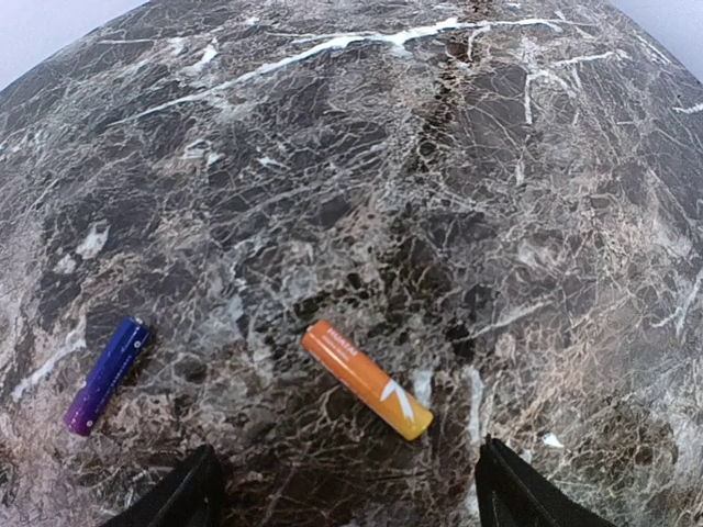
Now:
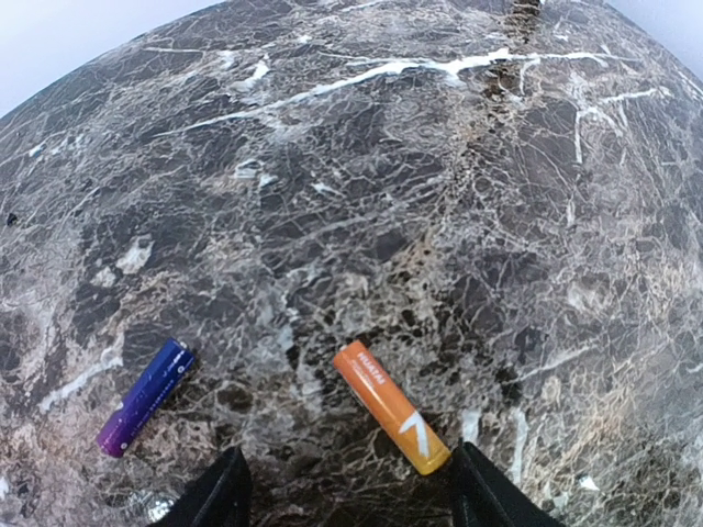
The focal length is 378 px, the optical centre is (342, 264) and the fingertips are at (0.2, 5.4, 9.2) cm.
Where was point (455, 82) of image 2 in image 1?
[400, 52]
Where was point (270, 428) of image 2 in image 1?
[225, 396]
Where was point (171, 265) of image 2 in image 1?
[127, 246]
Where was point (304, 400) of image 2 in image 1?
[256, 366]
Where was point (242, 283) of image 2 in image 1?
[192, 258]
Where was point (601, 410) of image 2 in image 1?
[560, 366]
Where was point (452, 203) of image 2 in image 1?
[396, 168]
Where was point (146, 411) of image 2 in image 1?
[108, 387]
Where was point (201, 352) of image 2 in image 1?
[157, 328]
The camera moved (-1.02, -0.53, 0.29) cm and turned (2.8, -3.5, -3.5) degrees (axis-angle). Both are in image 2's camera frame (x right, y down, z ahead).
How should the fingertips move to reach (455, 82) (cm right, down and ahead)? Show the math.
In image 1: (400, 52)
Lens distortion: too large to triangulate
Depth ≈ 16.7 cm
Right of the camera ≈ 5.6 cm
Down from the camera ≈ -9.0 cm
Offset = (right, down, depth) - fingertips = (5.6, -9.0, 16.7) - (0.2, 5.4, 9.2) = (5.4, -14.4, 7.5) cm
Between the fingers? no
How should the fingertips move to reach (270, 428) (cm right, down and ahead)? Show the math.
In image 1: (225, 396)
Lens distortion: too large to triangulate
Depth ≈ 10.2 cm
Right of the camera ≈ -2.1 cm
Down from the camera ≈ 4.8 cm
Offset = (right, down, depth) - fingertips = (-2.1, 4.8, 10.2) - (0.2, 5.4, 9.2) = (-2.3, -0.6, 1.0) cm
Between the fingers? maybe
